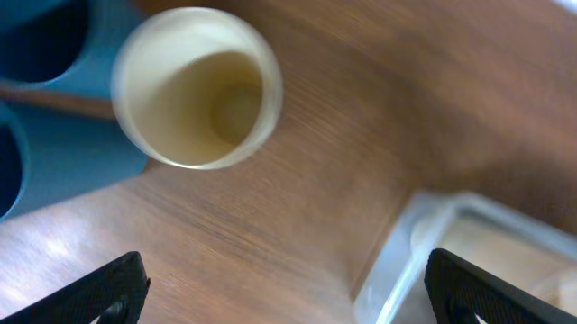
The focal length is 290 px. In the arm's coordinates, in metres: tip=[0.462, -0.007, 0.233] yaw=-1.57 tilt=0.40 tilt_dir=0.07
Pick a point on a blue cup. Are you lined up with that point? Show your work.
Blue cup: at (68, 154)
Going straight down, the gripper lands at: (294, 181)
Offset right in the image: about -0.162 m
Offset up in the image: about 0.032 m
Image right, in the arm's axes = (cos(yaw), sin(yaw)) = (cos(-1.57), sin(-1.57)) = (0.001, -1.000)
Image up, in the arm's axes = (-sin(yaw), cos(yaw)) = (1.000, 0.001)
Move = offset right * image right + offset up * image up = -0.162 * (0.001, -1.000) + 0.032 * (1.000, 0.001) = (0.032, 0.162) m
Goal = tip + move = (0.462, -0.007) + (0.032, 0.162) = (0.494, 0.155) m
Distance to move = sqrt(0.032^2 + 0.162^2) = 0.165 m
Lined up (within 0.02 m)? 0.165 >= 0.02, so no
